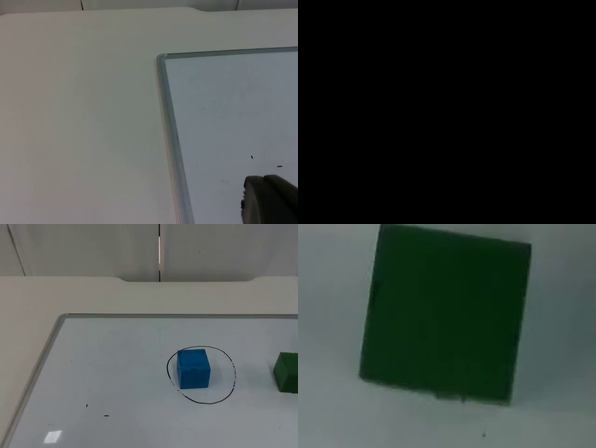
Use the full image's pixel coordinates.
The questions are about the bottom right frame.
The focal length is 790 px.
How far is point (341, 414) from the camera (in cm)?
29.5
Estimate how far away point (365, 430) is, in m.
0.29
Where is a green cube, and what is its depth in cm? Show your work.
Position in the image: (447, 313)
Endpoints: (433, 394), (457, 234)
Size in pixels = √((457 − 433)² + (394 − 234)²) = 162 px
Physical size ≈ 5.0 cm
Depth = focal length × physical size ÷ size in pixels = 790 × 5.0 ÷ 162 = 24.4 cm
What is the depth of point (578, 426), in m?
0.29
